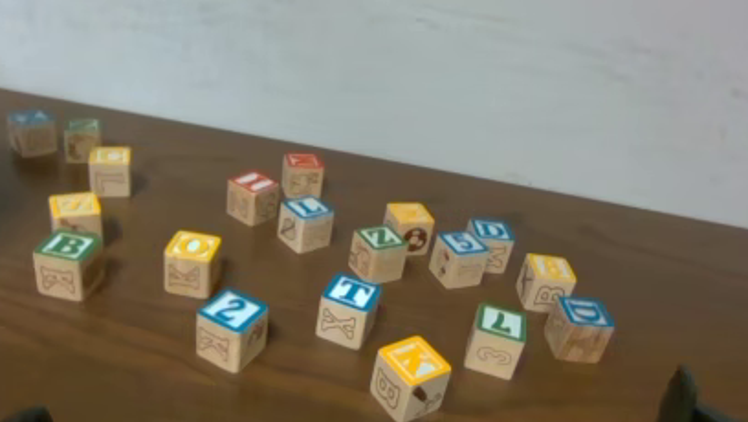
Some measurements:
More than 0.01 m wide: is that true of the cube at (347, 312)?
Yes.

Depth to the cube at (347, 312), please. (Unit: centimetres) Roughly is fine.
Approx. 35 cm.

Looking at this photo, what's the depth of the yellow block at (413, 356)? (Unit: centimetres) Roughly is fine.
Approx. 32 cm.

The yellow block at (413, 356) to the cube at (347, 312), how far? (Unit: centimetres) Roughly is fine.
Approx. 5 cm.

